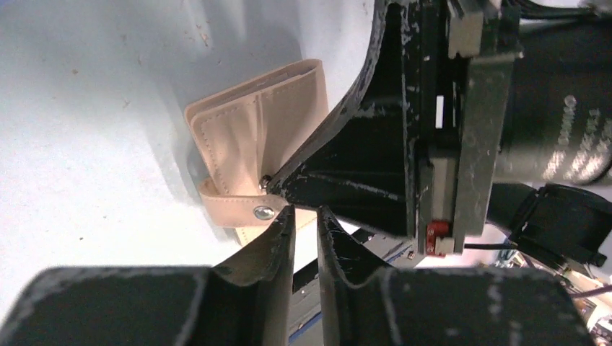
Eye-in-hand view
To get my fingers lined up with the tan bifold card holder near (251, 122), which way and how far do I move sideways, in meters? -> left: 0.025 meters
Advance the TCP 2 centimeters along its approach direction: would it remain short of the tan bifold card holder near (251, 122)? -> yes
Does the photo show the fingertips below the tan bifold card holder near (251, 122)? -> yes
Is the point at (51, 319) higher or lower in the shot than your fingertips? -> lower
